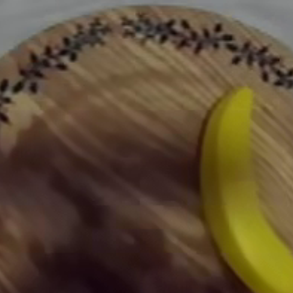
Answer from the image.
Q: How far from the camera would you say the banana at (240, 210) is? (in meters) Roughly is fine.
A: Around 0.33 m.
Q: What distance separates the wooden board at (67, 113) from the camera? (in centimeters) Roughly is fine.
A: It's roughly 36 cm from the lens.
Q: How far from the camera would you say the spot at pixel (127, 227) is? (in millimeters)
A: 350 mm from the camera.
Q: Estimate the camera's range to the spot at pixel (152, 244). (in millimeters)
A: Close to 348 mm.
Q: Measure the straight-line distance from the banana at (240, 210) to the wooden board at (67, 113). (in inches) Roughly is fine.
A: Around 5 in.
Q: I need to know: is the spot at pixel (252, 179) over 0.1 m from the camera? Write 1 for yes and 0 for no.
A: 1
